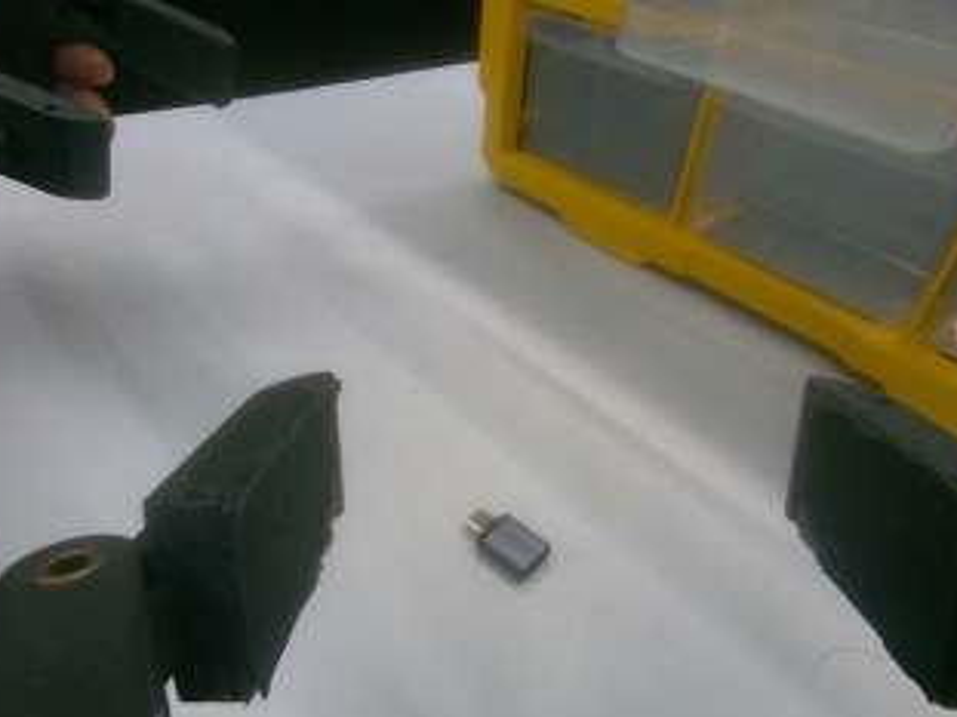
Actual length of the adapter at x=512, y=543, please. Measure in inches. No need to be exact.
~1 in.
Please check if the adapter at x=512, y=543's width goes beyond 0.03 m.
No.
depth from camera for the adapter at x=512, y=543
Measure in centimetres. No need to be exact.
~20 cm.
